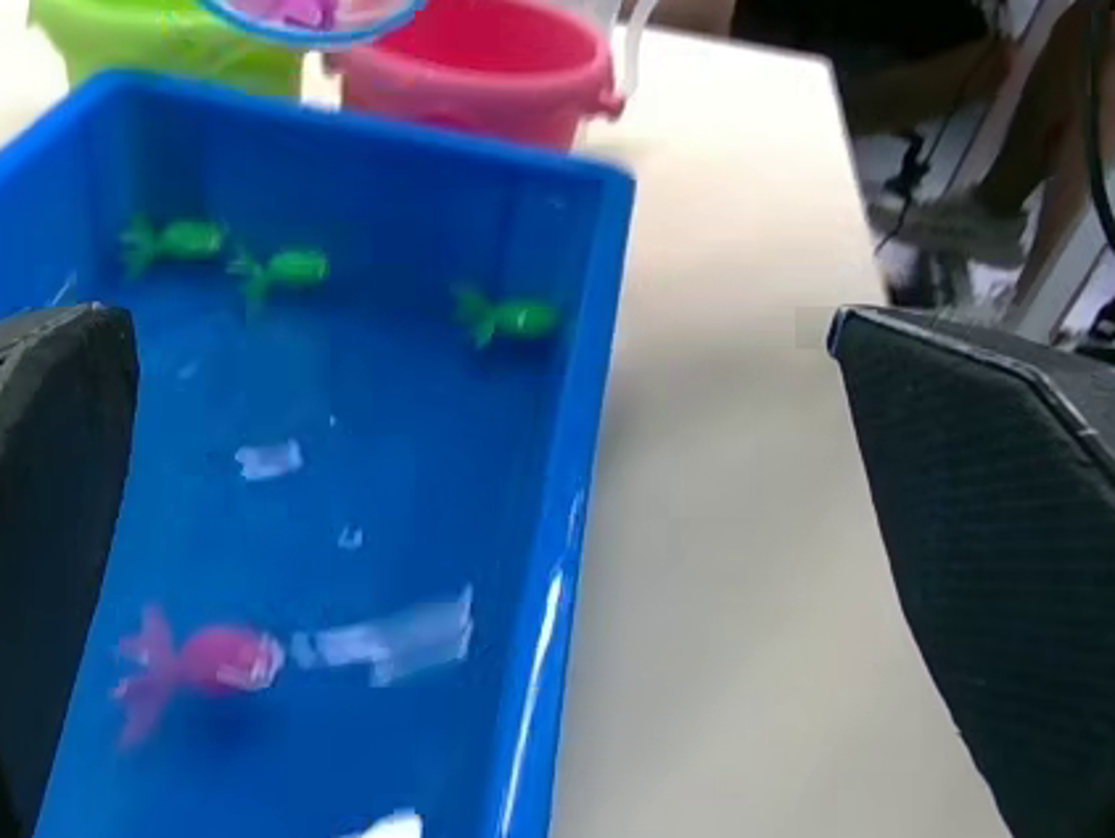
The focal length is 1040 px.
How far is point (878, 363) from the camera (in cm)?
9.3
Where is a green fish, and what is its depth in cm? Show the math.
Pixel: (188, 239)
Endpoints: (122, 245), (223, 245)
Apparent size = 223 − 122 = 101 px
True size ≈ 3.7 cm
Depth = focal length × true size ÷ apparent size = 1040 × 3.7 ÷ 101 = 38.1 cm
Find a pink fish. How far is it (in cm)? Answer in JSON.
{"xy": [223, 656], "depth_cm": 25.2}
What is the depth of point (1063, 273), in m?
1.207
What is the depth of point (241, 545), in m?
0.286
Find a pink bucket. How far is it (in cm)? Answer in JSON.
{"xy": [553, 85], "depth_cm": 38.5}
